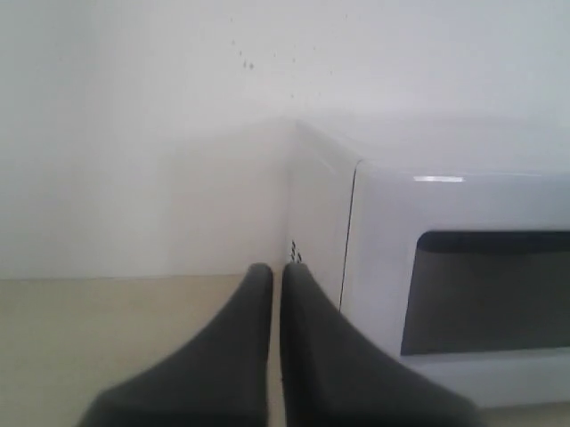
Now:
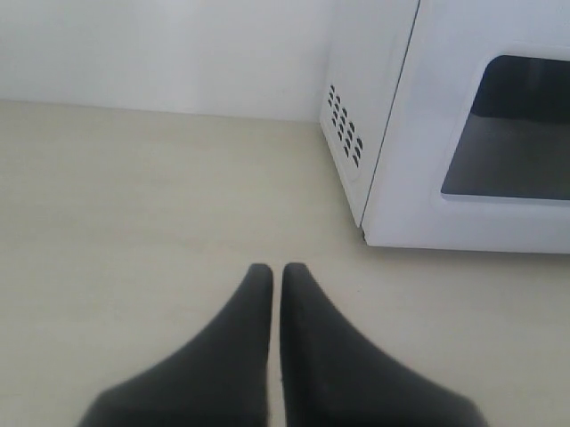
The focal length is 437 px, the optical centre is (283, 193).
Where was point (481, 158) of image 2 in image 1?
[433, 318]
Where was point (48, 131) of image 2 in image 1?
[18, 307]
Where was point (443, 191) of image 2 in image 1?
[402, 353]
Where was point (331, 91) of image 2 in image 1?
[293, 245]
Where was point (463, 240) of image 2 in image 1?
hidden
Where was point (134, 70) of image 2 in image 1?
[108, 240]
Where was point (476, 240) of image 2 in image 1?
hidden
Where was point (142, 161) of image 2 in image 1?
[112, 333]
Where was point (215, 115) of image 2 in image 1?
[186, 273]
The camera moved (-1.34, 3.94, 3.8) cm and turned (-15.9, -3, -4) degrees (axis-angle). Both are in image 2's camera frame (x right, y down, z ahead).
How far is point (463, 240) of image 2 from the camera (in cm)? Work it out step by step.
Same point in image 1: hidden, so can't triangulate
Depth by eye ≈ 41.5 cm
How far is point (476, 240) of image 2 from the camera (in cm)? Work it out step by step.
Same point in image 1: hidden, so can't triangulate
Depth by eye ≈ 41.6 cm
